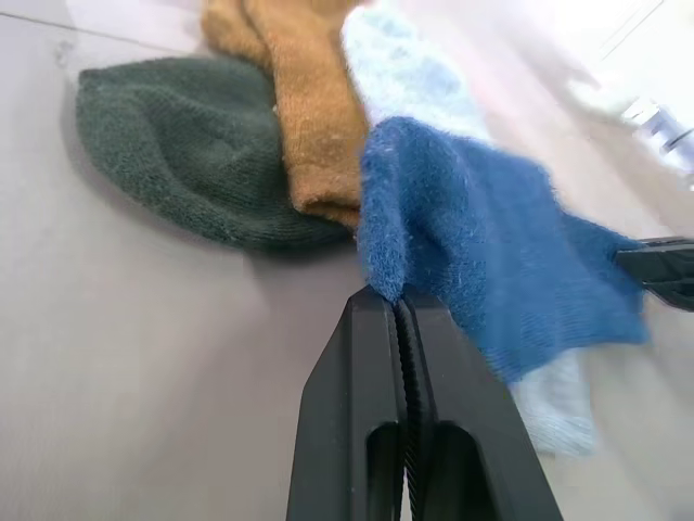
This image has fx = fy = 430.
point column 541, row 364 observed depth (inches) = 5.4
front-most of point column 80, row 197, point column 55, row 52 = point column 80, row 197
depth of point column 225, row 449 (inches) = 3.8
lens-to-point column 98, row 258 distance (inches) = 4.2
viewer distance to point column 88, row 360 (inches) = 3.7
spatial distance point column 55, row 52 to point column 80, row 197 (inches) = 2.5
